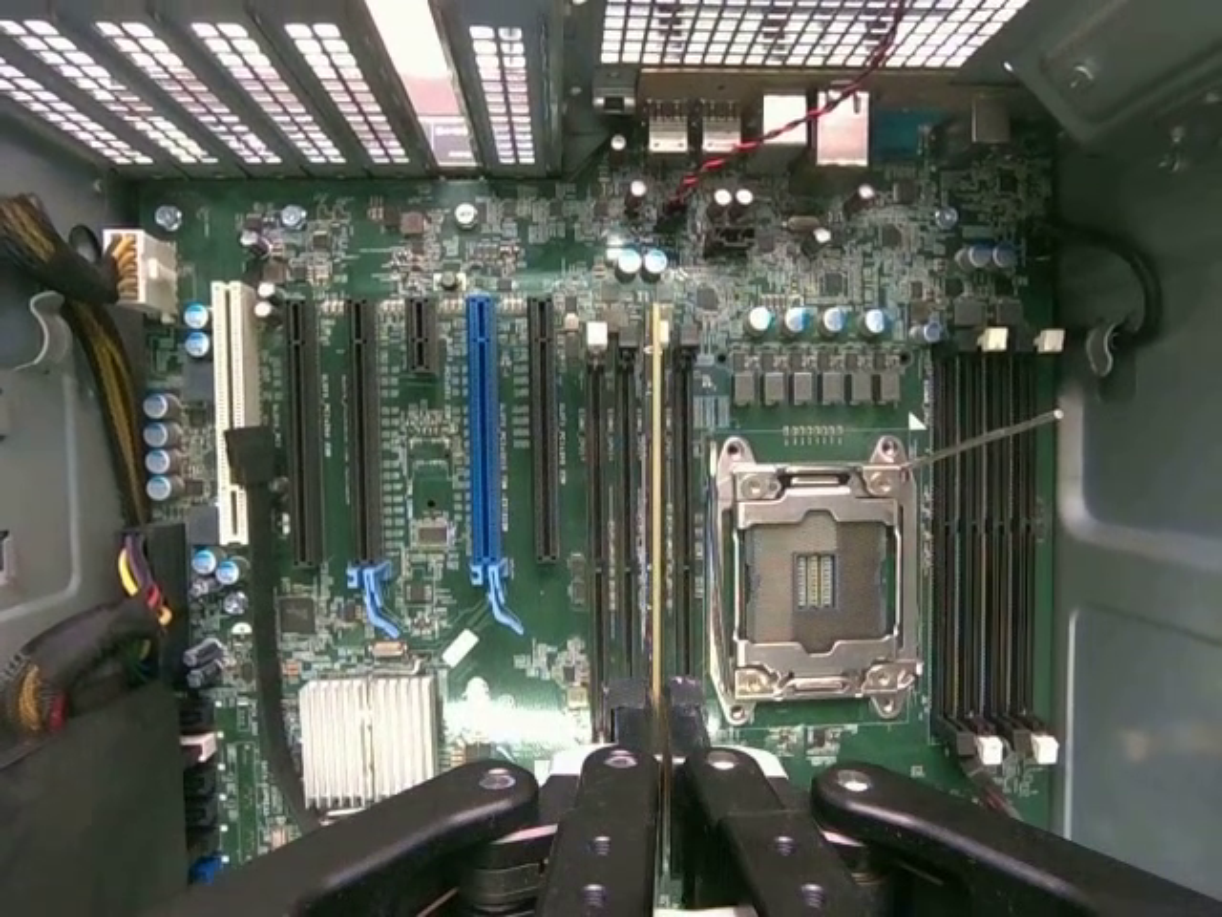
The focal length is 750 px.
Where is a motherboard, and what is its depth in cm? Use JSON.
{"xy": [604, 421], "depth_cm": 26.3}
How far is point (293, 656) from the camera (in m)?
0.26
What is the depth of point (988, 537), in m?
0.27
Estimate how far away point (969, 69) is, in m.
0.23
